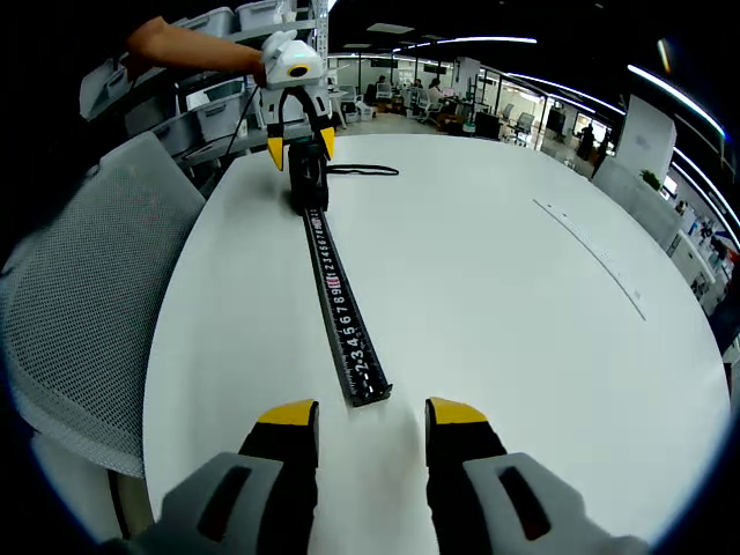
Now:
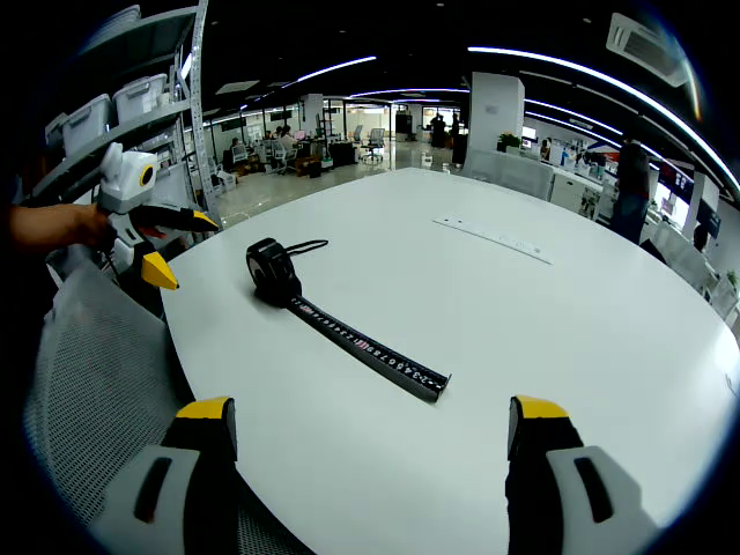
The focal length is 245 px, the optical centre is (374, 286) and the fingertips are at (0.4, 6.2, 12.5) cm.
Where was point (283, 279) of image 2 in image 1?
[312, 184]
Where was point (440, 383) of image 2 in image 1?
[375, 389]
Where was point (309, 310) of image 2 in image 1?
[318, 225]
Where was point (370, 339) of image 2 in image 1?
[347, 283]
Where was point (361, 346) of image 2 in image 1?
[330, 283]
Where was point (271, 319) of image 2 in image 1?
[283, 223]
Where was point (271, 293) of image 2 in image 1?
[296, 196]
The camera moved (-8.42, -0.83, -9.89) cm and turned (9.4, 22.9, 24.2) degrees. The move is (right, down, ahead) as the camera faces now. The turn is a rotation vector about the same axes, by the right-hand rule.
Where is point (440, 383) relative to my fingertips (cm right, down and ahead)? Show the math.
In image 1: (375, 389)
Lens distortion: small
Corrected for the turn = (375, 389) rotated by (-9.4, -22.9, -24.2) degrees = (330, 457)
Disparity in x = 330 − 440 = -110 px
Pixels from centre = 330 − 374 = -44 px
Depth = (focal length × move right − pixels from centre × move ahead) / disparity = (245 × (-8.42) − (-44) × (-9.89)) / (-110) = (-2062.9 − 435.16) / (-110) = -2498.06 / (-110) = 22.7 cm
Right of the camera ≈ 6.6 cm
Down from the camera ≈ 9.8 cm
From the fingertips = (right, down, depth) − fingertips = (6.6, 9.8, 22.7) − (0.4, 6.2, 12.5) = (6.2, 3.6, 10.2) cm
Between the fingers? no
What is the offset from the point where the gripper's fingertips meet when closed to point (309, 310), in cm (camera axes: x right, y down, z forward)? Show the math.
In image 1: (318, 225)
Lens distortion: small
Corrected for the turn = (318, 225) rotated by (-9.4, -22.9, -24.2) degrees = (186, 314)
Disparity in x = 186 − 309 = -123 px
Pixels from centre = 186 − 374 = -188 px
Depth = (focal length × move right − pixels from centre × move ahead) / disparity = (245 × (-8.42) − (-188) × (-9.89)) / (-123) = (-2062.9 − 1859.32) / (-123) = -3922.22 / (-123) = 31.9 cm
Right of the camera ≈ -8.7 cm
Down from the camera ≈ 3.2 cm
From the fingertips = (right, down, depth) − fingertips = (-8.7, 3.2, 31.9) − (0.4, 6.2, 12.5) = (-9.1, -3.0, 19.4) cm
Between the fingers? no
